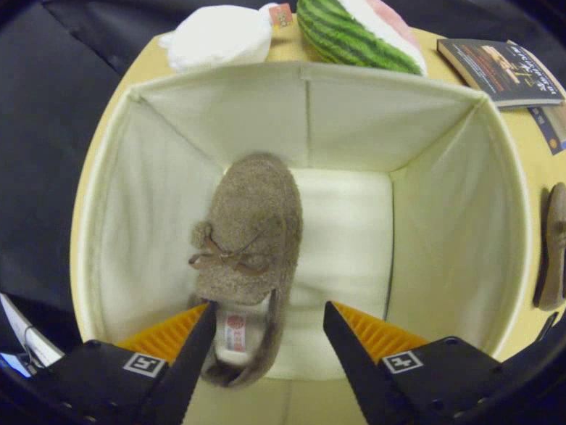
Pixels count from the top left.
- For my depth test, please say which of the point at <450, 322> and the point at <318, 333> is the farther object. Return JSON.
- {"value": "point at <318, 333>"}
- For my depth test, please say which of the point at <318, 265> and the point at <256, 138> is the farther object. Return JSON.
- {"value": "point at <318, 265>"}
- For my depth test, please say which of the point at <433, 105> and the point at <185, 179> is the farther object. Return JSON.
- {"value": "point at <185, 179>"}
- Give me the depth of the point at <342, 201>. [inches] Return JSON.
- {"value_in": 8.9}
- how far the point at <256, 138> from the point at <318, 265>
[inches] Return JSON.
- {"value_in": 5.5}
